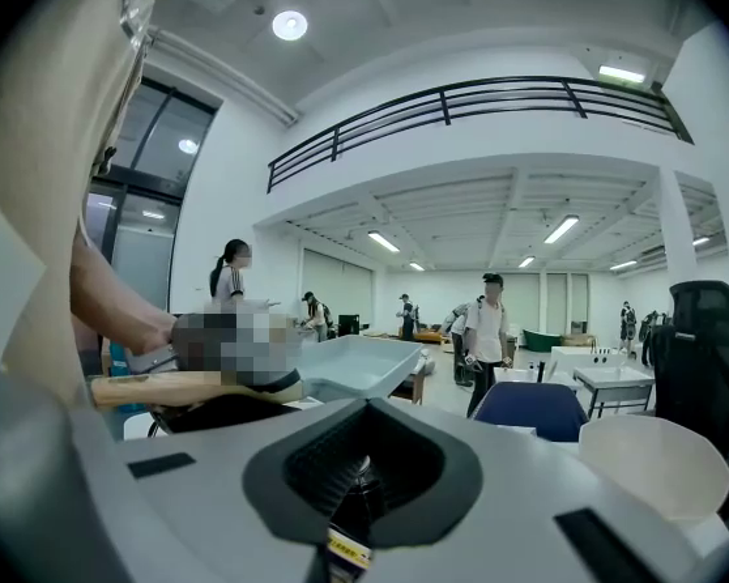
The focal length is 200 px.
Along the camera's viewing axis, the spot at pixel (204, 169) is 2.27m out.
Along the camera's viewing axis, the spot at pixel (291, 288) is 3.77m out.
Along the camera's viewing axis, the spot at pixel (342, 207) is 3.05m out.
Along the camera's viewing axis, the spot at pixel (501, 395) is 0.50m out.
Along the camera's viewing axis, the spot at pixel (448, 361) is 4.15m out.
